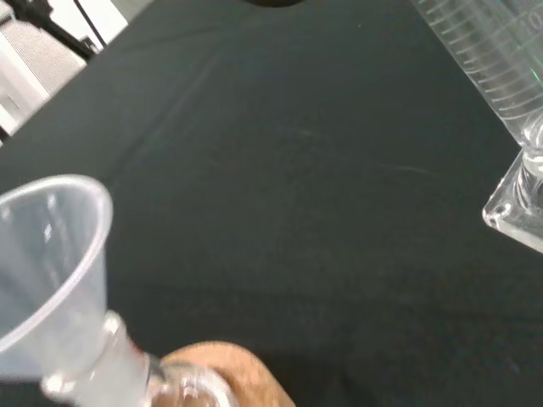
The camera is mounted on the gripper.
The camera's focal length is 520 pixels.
distance the spot at 523,329 and the funnel seen at 47,264
In m, please. No need to be exact.
Approx. 0.18 meters.

